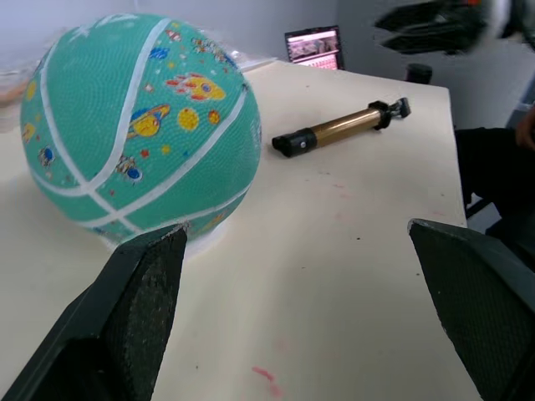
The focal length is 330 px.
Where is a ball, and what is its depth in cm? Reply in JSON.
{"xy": [140, 117], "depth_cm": 17.3}
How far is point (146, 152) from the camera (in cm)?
17.8
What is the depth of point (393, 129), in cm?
50.9
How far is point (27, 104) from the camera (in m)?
0.189
